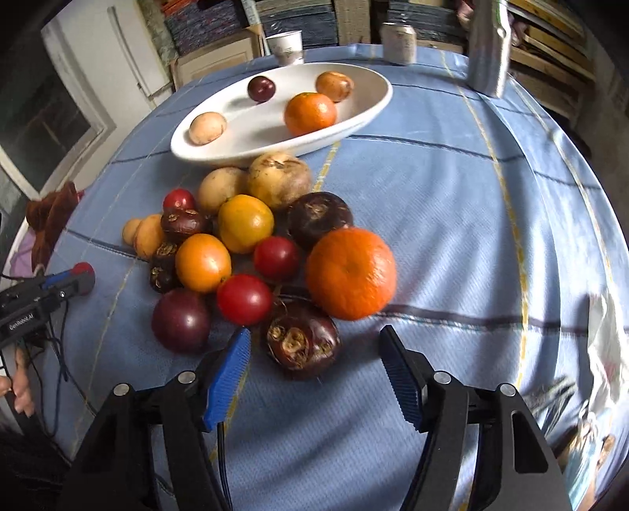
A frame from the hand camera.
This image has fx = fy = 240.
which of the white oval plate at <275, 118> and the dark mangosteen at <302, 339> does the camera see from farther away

The white oval plate

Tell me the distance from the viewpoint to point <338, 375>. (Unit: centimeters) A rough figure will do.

12 centimeters

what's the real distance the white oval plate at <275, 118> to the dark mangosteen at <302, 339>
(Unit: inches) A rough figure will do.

10 inches

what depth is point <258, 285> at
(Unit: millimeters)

126 millimeters

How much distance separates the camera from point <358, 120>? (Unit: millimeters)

160 millimeters

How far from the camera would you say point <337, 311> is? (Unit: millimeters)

111 millimeters

